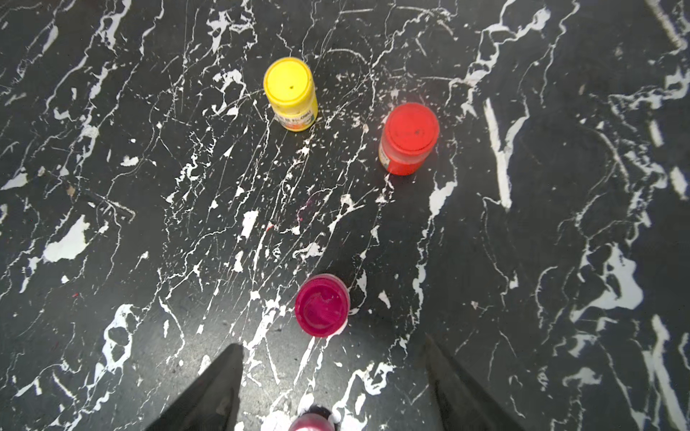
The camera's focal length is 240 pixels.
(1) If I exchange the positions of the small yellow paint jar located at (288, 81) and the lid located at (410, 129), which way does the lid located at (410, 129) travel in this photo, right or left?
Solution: left
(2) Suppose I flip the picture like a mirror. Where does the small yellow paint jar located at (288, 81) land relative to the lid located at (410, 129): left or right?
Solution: right
